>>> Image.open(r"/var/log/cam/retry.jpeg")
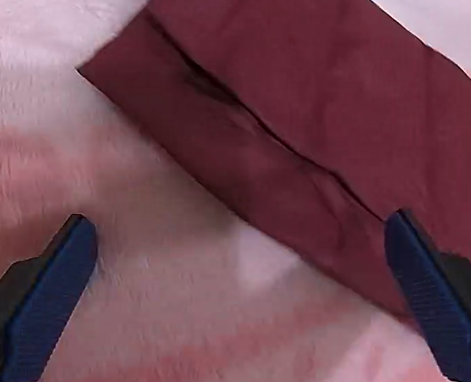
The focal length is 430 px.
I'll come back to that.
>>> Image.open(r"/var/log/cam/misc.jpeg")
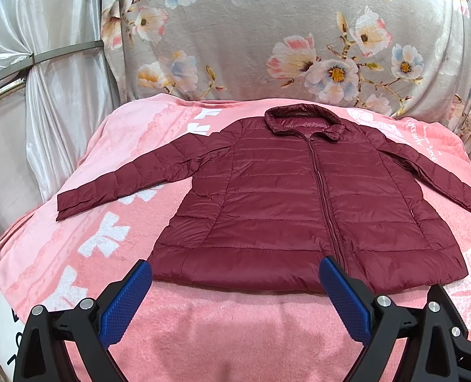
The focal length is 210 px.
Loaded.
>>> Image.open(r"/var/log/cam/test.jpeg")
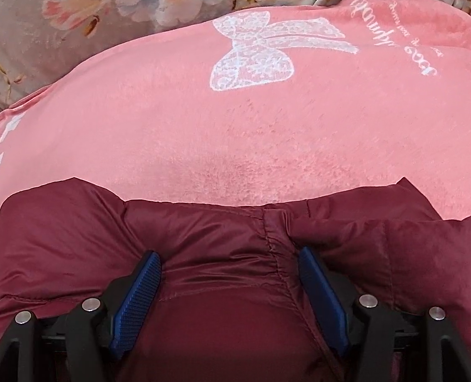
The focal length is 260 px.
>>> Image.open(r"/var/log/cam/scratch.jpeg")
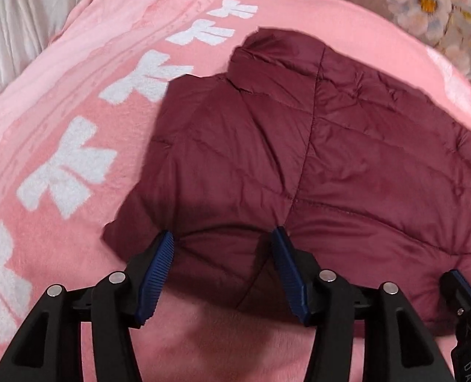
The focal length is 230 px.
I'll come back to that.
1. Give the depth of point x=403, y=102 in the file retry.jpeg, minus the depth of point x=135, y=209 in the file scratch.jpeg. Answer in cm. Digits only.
3.8
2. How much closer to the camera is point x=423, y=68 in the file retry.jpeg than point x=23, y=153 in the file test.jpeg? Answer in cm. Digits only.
16.7
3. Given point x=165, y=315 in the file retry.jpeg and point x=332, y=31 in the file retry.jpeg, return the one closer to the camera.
point x=165, y=315 in the file retry.jpeg
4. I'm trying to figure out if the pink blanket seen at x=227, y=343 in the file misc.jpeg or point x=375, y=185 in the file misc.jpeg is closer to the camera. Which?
pink blanket seen at x=227, y=343 in the file misc.jpeg
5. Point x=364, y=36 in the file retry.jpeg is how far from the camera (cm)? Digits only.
16.4
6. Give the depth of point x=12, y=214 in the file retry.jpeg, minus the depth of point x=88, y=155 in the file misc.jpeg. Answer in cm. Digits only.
-50.5
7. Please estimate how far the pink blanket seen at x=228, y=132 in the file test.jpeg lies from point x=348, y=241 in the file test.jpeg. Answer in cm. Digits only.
15.9
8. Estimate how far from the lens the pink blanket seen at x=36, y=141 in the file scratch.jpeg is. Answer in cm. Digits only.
18.4
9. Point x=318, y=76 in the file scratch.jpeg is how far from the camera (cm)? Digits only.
18.6
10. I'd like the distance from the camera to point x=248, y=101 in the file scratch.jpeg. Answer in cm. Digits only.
16.0
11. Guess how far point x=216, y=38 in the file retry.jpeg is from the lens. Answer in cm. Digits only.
13.0
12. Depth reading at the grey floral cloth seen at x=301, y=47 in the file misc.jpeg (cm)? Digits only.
55.5
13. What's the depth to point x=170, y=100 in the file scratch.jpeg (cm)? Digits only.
17.7
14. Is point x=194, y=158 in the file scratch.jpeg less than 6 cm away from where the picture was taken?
No.
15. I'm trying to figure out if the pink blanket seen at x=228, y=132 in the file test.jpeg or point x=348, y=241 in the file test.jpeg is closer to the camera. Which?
point x=348, y=241 in the file test.jpeg
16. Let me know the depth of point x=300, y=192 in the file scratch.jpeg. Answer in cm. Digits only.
13.0
